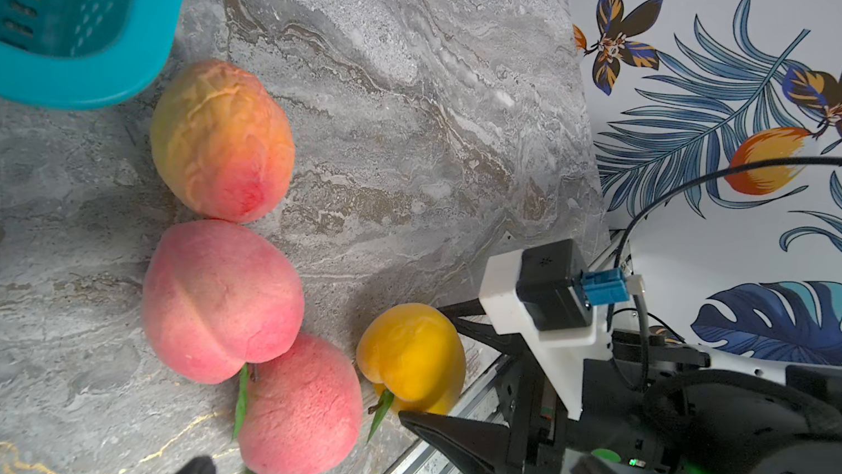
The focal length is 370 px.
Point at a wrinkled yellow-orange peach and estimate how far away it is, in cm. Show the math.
Location: (222, 143)
Edges: (169, 187), (275, 101)
Size in pixels = √((275 - 169)² + (187 - 101)²) = 136 px
Real size ≈ 6.4 cm
Distance from the camera = focal length × real size / size in pixels = 370 × 6.4 / 136 = 17.4 cm
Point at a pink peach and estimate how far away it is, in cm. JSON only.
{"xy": [222, 287], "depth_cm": 16.3}
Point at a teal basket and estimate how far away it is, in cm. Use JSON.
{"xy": [48, 30], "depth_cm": 17.9}
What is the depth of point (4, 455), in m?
0.172
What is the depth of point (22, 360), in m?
0.176
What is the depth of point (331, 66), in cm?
27.7
